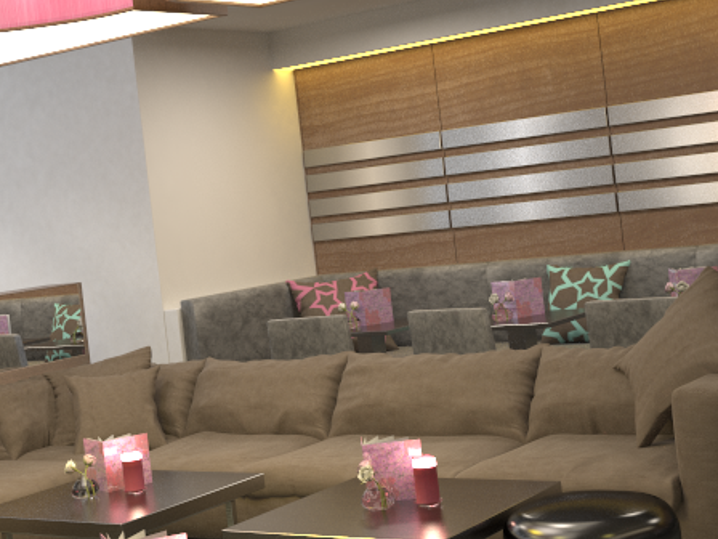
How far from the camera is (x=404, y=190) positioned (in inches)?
292

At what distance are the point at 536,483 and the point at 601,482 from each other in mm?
256

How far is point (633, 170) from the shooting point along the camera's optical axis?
6.71 metres

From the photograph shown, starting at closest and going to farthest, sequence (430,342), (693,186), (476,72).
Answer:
(430,342)
(693,186)
(476,72)

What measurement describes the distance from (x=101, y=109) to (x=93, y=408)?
196 centimetres

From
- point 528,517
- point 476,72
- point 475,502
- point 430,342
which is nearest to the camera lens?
point 528,517

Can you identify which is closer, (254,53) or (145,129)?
(145,129)

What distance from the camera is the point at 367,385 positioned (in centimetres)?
506

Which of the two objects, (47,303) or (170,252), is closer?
(47,303)

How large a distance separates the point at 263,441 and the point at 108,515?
118 centimetres

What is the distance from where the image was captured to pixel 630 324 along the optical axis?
5226mm

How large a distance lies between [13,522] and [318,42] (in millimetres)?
3852

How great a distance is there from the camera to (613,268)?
660 centimetres

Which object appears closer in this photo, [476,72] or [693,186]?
[693,186]

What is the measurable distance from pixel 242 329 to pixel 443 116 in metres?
1.50

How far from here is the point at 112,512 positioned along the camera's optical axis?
4.10 meters

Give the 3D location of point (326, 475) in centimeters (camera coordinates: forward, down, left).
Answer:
(458, 66, 11)

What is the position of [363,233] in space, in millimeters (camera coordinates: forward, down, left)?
(7575, -194, -18)

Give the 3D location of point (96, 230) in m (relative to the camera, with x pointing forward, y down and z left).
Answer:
(6.91, -0.19, 1.29)

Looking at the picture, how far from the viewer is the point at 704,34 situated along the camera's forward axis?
21.3 ft

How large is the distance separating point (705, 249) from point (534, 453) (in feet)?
7.76

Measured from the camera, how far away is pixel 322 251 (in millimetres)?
7755

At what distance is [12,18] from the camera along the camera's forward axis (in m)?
4.44
